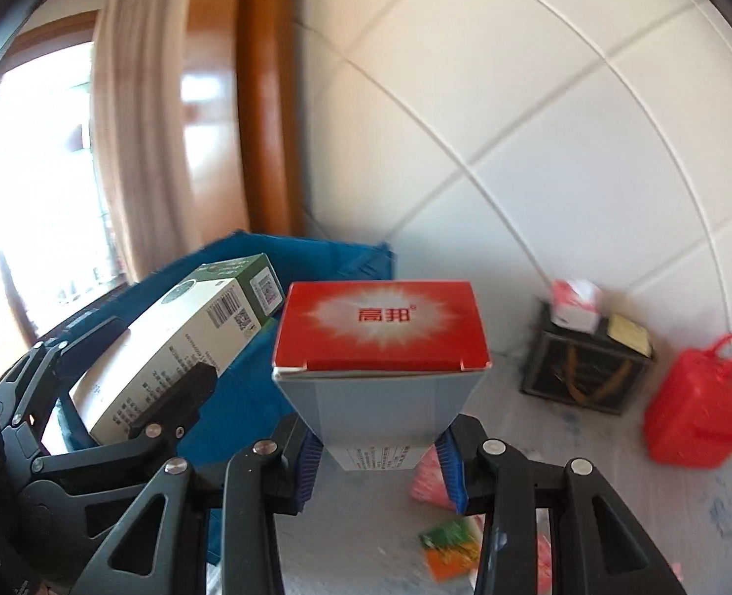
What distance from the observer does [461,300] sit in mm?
66

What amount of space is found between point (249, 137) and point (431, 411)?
85.0cm

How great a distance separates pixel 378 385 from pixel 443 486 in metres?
0.424

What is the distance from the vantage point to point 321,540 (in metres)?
0.346

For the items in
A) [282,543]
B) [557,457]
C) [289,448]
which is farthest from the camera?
[557,457]

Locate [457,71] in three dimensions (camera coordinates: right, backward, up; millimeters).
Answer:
(186, -486, 480)

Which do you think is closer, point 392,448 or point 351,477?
point 392,448

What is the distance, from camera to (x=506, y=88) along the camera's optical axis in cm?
45.4

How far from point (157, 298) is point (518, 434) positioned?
765 mm

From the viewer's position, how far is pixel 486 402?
577 mm

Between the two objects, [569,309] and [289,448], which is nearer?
[289,448]

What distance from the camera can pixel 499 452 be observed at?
67 mm

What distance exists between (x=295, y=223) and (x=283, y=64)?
17.57 inches

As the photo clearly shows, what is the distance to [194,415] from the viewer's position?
0.372ft

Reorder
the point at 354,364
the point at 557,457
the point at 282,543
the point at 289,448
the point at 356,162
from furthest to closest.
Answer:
1. the point at 356,162
2. the point at 557,457
3. the point at 282,543
4. the point at 289,448
5. the point at 354,364

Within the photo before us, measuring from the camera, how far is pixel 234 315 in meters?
0.157

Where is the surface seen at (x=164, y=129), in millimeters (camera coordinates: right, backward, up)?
(-1015, -1093, 852)

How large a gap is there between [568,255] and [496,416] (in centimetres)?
37.3

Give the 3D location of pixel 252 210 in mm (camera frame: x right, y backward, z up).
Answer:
(-319, -784, 245)

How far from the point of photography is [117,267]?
1.306m

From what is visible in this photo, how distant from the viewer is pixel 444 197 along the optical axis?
63.7 centimetres

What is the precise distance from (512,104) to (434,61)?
7.56 inches
